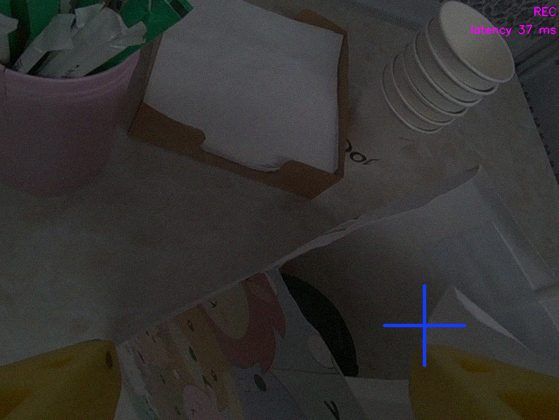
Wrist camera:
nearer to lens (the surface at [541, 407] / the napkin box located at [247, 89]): the surface at [541, 407]
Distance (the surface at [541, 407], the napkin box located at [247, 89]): 39.8 cm
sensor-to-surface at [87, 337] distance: 33.0 cm
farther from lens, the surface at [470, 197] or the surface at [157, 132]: the surface at [157, 132]
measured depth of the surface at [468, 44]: 40.7 cm
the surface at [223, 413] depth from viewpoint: 19.4 cm
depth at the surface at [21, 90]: 22.8 cm
